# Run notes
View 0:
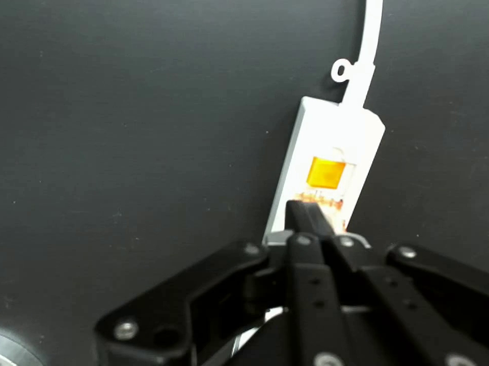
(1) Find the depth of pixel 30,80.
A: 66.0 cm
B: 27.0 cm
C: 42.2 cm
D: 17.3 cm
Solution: B: 27.0 cm
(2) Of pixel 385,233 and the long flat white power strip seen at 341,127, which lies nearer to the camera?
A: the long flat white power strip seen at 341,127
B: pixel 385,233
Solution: A: the long flat white power strip seen at 341,127
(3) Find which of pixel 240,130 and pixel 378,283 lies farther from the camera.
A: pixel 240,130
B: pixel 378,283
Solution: A: pixel 240,130
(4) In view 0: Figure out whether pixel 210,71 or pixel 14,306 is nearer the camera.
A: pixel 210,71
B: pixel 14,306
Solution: A: pixel 210,71
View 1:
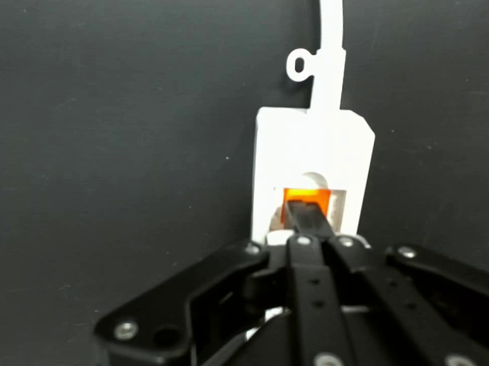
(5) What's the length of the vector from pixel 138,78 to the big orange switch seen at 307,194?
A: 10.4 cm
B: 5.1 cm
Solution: A: 10.4 cm
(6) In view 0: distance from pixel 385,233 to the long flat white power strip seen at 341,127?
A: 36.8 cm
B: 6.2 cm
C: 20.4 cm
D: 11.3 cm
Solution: D: 11.3 cm
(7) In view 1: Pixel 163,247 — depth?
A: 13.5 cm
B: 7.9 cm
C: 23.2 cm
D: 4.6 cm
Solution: C: 23.2 cm
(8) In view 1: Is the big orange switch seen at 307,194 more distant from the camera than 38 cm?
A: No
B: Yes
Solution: A: No
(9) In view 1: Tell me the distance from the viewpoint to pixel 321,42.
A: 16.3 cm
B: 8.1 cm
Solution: A: 16.3 cm
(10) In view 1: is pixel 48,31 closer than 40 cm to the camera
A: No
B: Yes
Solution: B: Yes
